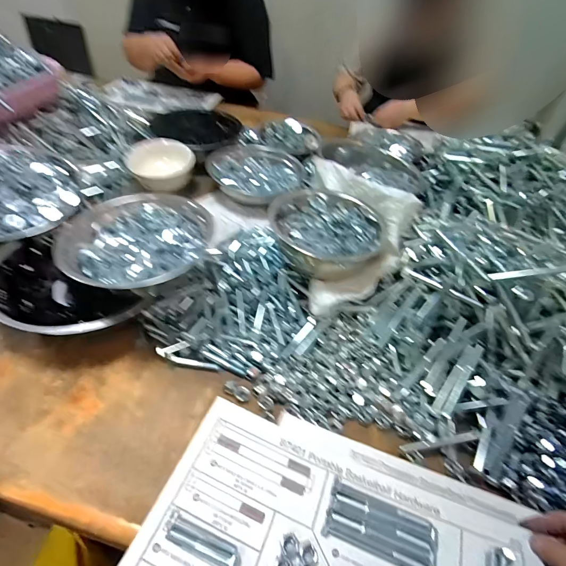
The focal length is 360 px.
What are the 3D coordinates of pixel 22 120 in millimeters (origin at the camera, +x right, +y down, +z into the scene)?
(-568, -354, 773)

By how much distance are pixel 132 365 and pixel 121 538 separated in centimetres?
20.5

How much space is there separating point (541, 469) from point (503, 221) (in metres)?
0.447

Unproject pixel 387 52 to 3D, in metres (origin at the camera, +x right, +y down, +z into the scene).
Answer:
(0.381, -0.839, 1.296)

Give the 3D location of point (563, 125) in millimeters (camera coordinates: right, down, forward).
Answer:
(1429, -802, 1814)

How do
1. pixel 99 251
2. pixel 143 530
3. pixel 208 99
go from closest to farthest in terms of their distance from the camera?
pixel 143 530 → pixel 99 251 → pixel 208 99

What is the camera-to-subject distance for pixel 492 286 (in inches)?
18.23

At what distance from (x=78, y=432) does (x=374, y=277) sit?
0.429 m

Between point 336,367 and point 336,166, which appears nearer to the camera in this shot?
point 336,367

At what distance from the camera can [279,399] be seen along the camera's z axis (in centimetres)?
48.3

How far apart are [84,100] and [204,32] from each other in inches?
23.84

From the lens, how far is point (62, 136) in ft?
2.644

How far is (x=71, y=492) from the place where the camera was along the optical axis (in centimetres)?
37.7

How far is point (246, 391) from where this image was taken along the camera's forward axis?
475 millimetres

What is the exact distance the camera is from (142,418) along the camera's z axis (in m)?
0.451

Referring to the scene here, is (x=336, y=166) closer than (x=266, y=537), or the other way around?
(x=266, y=537)

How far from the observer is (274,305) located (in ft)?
1.773

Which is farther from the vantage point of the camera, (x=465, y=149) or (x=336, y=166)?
(x=465, y=149)

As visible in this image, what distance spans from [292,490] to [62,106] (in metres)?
0.981

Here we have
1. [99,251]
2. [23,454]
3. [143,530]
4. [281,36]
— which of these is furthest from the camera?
[281,36]

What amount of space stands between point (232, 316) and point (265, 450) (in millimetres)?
194

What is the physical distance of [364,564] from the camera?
1.156 ft

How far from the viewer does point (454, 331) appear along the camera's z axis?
47.7cm
